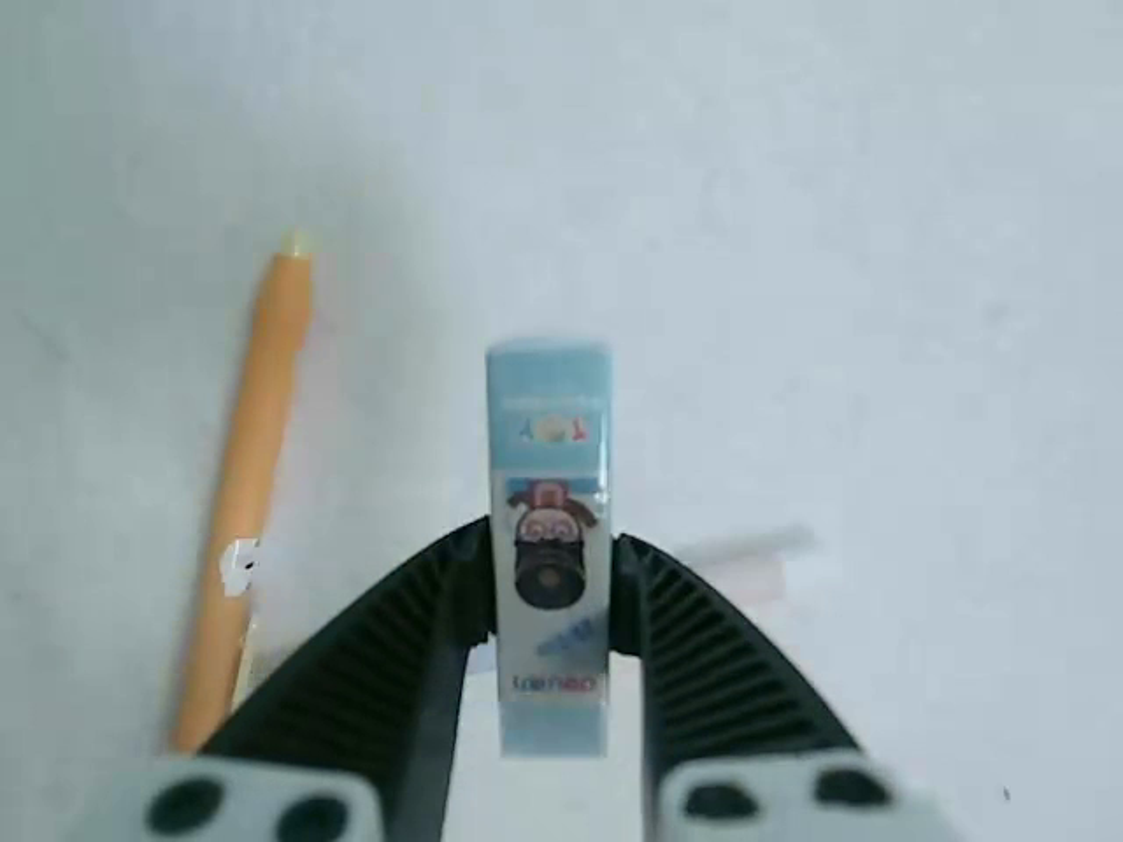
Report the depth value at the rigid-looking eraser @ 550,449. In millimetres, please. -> About 122 millimetres
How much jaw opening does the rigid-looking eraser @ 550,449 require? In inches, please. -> About 0.7 inches
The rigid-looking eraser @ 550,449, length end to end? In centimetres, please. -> About 6.9 centimetres
